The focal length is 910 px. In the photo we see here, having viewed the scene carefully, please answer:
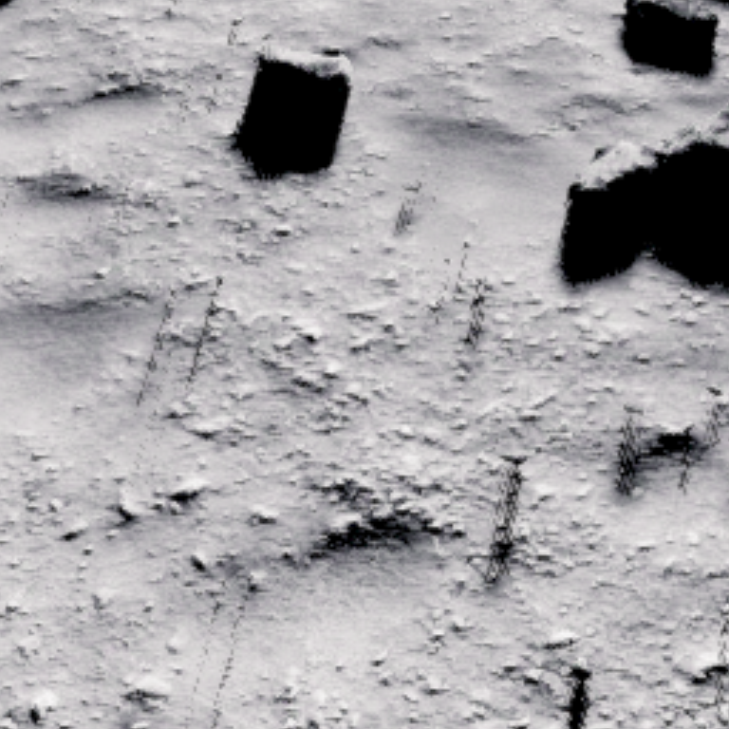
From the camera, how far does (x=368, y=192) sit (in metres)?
5.65

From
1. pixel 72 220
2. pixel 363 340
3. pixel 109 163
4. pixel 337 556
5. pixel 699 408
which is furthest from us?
pixel 109 163

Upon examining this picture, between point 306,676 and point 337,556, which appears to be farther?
point 337,556

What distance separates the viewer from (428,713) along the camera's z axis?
3.27 metres

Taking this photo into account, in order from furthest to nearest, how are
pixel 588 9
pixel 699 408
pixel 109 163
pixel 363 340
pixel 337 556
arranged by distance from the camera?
pixel 588 9
pixel 109 163
pixel 363 340
pixel 699 408
pixel 337 556

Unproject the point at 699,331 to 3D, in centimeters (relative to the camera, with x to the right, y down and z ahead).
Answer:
(172, -16, 445)

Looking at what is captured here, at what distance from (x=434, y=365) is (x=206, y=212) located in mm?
1893

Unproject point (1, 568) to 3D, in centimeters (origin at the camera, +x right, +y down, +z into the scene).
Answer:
(-144, 87, 409)

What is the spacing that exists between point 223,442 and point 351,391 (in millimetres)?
635

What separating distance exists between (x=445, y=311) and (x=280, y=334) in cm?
85

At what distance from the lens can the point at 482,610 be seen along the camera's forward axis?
3.54 meters

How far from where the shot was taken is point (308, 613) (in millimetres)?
3671

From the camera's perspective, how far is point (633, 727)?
3075 millimetres

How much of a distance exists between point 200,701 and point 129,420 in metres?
1.57

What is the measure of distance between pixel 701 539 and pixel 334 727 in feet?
5.43

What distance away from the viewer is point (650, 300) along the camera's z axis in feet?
15.3

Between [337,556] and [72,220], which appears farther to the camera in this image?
[72,220]

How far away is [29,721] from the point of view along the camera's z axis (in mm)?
3549

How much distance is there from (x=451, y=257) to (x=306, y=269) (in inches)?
31.2

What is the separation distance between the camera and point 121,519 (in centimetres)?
418

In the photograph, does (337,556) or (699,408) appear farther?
(699,408)

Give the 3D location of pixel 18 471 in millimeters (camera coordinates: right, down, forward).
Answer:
(-1488, 512, 4479)

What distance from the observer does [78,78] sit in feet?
23.1
